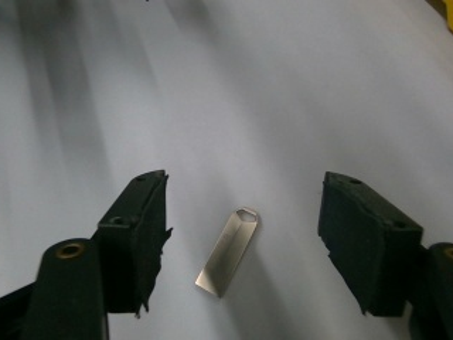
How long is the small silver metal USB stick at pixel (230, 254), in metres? It measures roughly 0.039 m.
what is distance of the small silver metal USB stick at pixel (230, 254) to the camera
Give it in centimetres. 13.0 cm from the camera.
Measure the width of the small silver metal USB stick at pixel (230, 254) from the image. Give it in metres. Somewhere near 0.012 m.
